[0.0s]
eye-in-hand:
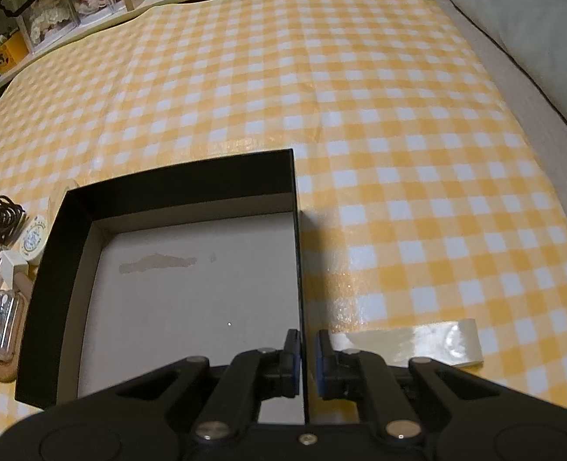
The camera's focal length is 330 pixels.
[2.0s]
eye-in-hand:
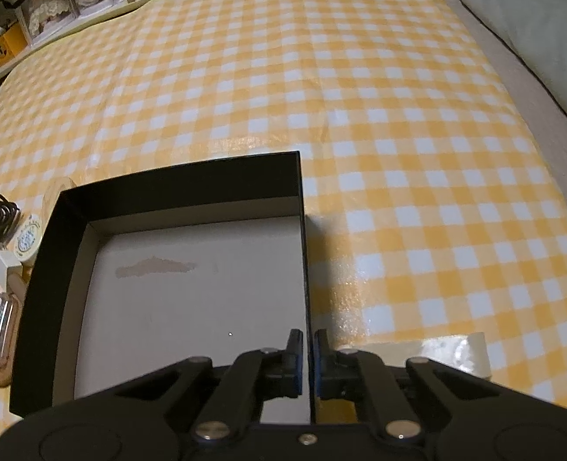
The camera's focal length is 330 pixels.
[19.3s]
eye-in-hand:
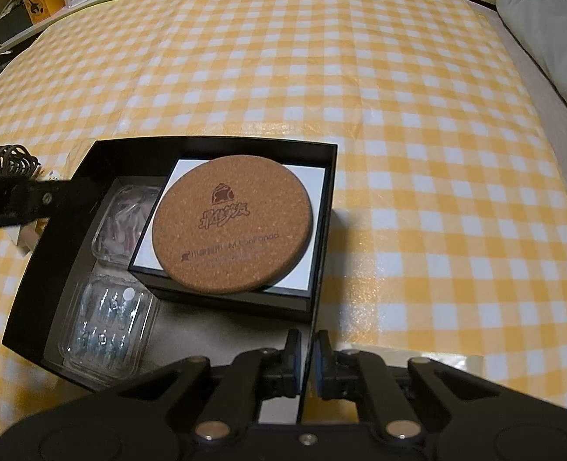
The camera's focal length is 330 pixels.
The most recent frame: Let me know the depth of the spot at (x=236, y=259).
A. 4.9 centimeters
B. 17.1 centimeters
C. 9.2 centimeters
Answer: B.
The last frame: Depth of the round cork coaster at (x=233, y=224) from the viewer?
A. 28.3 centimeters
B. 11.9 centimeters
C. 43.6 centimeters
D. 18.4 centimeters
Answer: D.
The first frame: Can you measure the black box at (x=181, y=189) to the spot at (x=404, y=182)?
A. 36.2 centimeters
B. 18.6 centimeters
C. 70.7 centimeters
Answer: B.
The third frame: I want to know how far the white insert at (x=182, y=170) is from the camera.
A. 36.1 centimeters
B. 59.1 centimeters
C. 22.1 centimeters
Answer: C.
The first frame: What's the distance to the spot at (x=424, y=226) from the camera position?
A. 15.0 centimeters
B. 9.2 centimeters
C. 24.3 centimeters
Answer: C.
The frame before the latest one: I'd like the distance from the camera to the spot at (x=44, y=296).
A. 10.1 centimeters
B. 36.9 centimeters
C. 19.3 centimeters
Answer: C.
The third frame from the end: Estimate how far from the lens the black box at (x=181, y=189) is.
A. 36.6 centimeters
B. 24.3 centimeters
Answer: B.
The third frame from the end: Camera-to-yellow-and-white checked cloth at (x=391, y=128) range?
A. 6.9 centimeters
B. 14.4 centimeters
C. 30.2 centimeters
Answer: C.
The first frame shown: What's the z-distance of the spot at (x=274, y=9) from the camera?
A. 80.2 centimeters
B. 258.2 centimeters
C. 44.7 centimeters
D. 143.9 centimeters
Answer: C.
